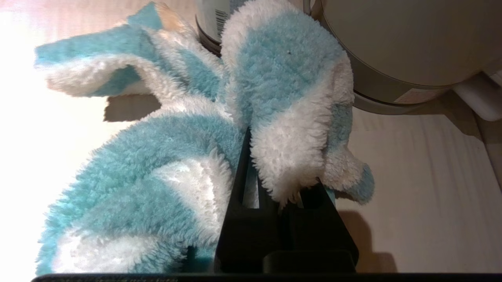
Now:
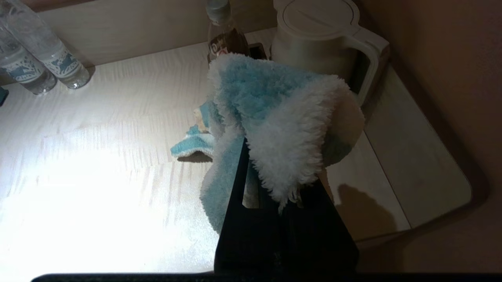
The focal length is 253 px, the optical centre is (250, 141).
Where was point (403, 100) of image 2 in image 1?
out of view
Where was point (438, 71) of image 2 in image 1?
out of view
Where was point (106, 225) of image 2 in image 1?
out of view
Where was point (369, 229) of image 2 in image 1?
out of view
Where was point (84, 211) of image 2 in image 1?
out of view
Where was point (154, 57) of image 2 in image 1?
out of view
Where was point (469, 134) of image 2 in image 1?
out of view
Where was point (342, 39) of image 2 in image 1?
out of view
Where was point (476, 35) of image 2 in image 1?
out of view
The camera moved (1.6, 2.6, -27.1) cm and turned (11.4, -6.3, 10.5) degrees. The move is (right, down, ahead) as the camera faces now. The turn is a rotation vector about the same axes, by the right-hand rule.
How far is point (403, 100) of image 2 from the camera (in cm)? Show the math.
Match in image 1: out of view, so can't triangulate
Depth by eye: about 32.8 cm
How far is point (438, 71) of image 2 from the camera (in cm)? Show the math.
Match in image 1: out of view, so can't triangulate
Depth by eye: about 28.6 cm
